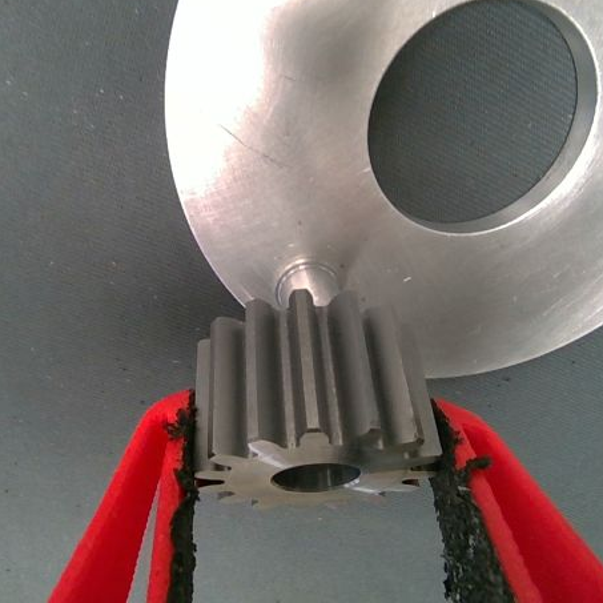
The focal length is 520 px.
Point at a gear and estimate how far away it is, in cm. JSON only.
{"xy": [316, 415], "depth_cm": 7.6}
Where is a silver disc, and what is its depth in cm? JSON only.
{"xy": [281, 56], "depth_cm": 10.4}
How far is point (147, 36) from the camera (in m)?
0.106
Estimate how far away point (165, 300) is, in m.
0.136
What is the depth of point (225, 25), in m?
0.102
